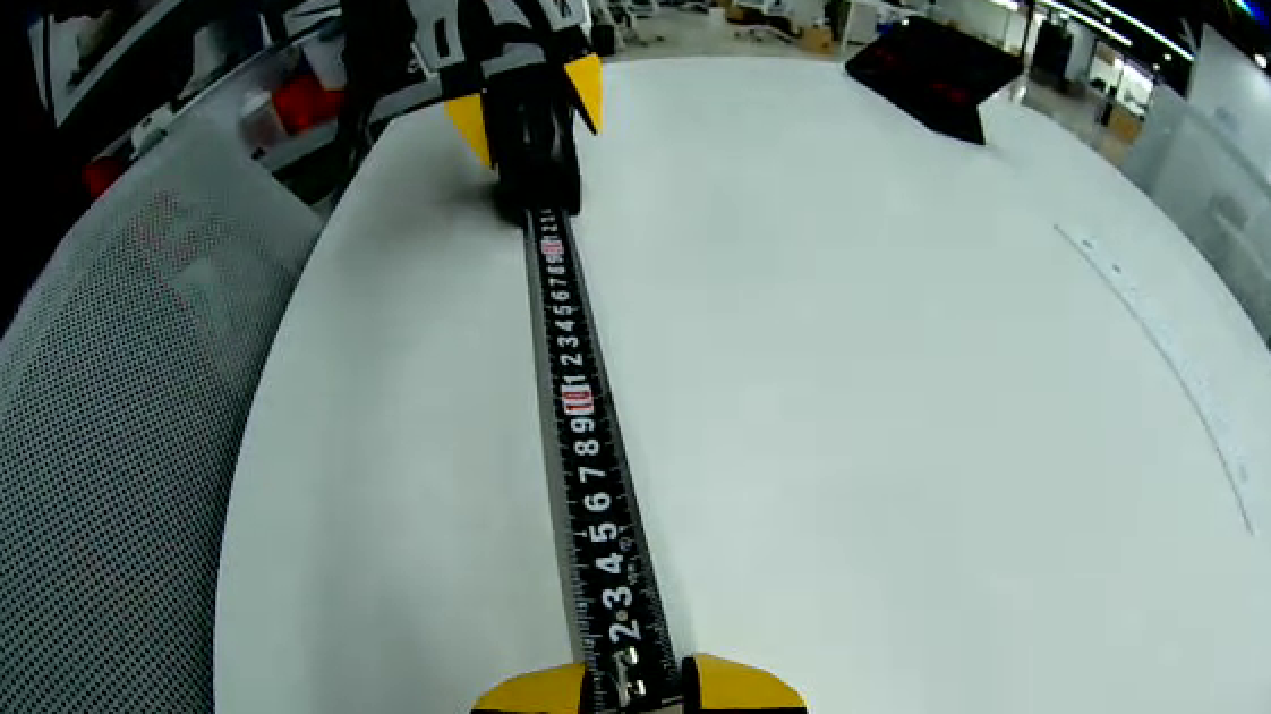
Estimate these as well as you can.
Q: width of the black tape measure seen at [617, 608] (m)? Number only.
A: 0.023
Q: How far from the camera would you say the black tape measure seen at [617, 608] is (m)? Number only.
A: 0.123
